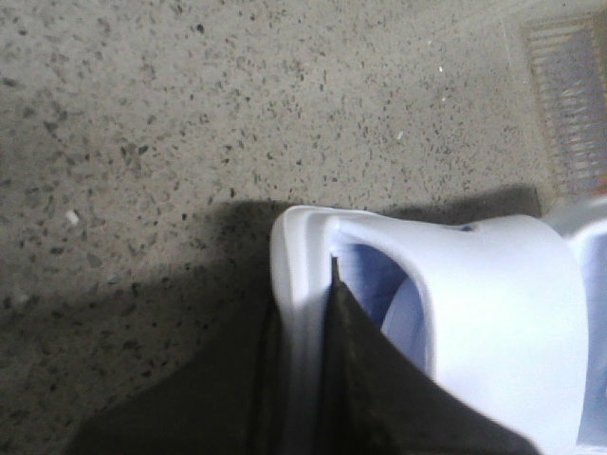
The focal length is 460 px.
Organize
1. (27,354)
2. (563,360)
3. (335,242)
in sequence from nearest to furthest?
(27,354) → (335,242) → (563,360)

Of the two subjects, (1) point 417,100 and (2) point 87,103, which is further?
(1) point 417,100

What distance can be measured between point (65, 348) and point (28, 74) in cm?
6.5

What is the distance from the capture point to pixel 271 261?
0.405 feet

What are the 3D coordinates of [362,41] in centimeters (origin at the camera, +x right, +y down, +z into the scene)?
(2.7, -7.5, 21.2)

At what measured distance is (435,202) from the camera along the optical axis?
231 mm

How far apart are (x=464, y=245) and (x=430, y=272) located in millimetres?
25

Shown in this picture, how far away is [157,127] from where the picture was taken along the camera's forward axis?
0.13 m

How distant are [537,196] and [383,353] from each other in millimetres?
284

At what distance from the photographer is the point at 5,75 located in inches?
4.26

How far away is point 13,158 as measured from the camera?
106 millimetres

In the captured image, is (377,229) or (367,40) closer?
(377,229)

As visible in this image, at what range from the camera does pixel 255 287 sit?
117 millimetres

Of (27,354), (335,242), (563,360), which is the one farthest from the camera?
(563,360)

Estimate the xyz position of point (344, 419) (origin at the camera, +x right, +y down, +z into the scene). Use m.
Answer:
(0.006, 0.033, 0.073)

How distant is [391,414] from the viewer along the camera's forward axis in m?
0.06

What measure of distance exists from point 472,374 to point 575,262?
0.234 ft

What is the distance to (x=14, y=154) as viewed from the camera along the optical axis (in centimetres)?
10.7

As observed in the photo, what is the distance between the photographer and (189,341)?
0.13 meters

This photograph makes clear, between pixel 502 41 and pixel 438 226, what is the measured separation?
0.738 feet

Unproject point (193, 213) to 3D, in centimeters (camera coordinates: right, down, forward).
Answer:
(-3.2, 0.2, 13.6)

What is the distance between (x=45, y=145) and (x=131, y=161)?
0.068 feet

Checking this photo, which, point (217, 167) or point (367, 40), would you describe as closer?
point (217, 167)
